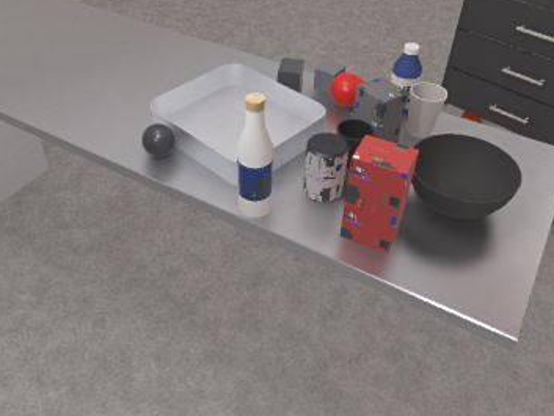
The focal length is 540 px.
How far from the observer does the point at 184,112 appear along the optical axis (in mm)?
1205

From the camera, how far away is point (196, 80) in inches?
47.57

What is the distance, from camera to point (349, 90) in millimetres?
1189

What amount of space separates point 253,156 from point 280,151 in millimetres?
181

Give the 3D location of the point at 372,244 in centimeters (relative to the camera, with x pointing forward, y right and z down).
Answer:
(92.4, 16.1, 5.9)

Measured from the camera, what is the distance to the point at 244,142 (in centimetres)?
87.6

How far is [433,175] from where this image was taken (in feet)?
3.45

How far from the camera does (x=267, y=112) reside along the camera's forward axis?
1.21 m

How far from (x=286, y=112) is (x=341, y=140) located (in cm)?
28.4

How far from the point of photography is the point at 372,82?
42.31 inches

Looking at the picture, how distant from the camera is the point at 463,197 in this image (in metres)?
1.02

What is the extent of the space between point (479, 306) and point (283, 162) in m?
0.45

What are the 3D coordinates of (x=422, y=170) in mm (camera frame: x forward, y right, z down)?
(1041, 277, -73)

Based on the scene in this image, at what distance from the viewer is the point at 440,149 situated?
1.05 meters

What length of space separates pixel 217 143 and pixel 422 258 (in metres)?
0.47

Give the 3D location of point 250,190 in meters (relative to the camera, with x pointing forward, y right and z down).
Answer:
(0.931, -0.046, -0.031)

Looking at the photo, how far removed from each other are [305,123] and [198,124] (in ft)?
0.76
